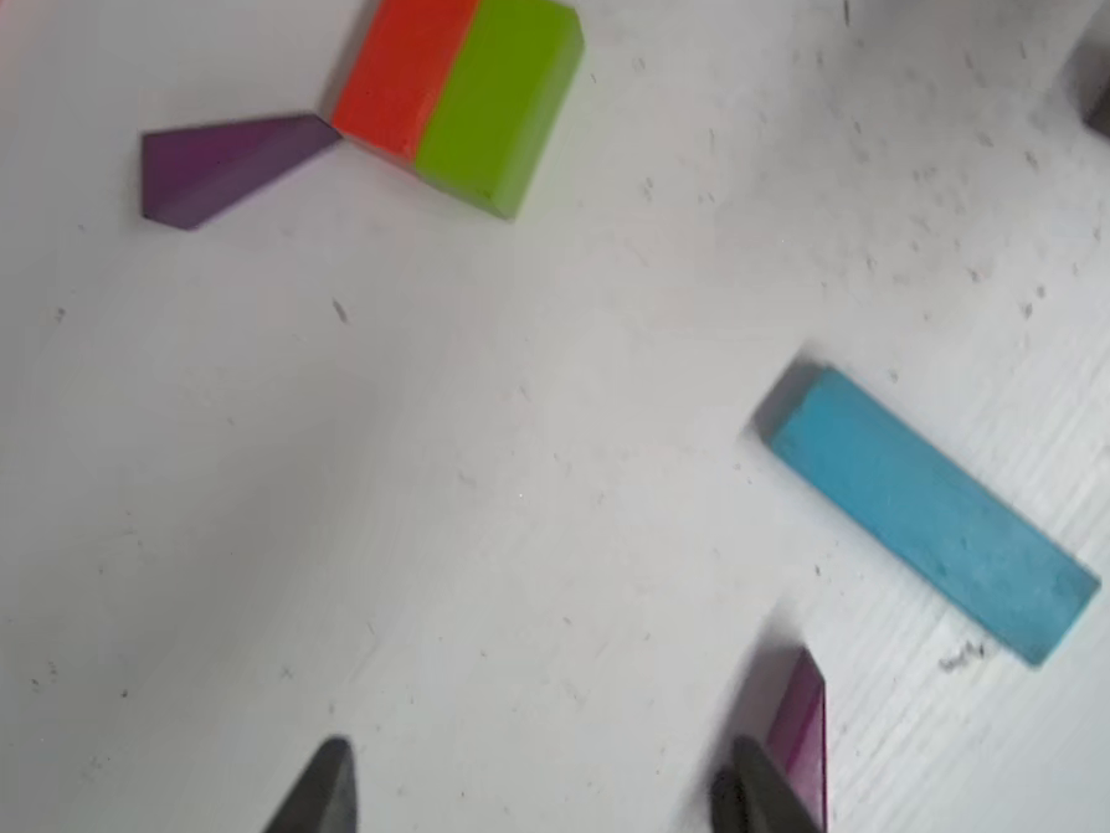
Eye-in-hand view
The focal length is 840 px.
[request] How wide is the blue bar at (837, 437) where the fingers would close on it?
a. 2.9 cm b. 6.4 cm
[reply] a
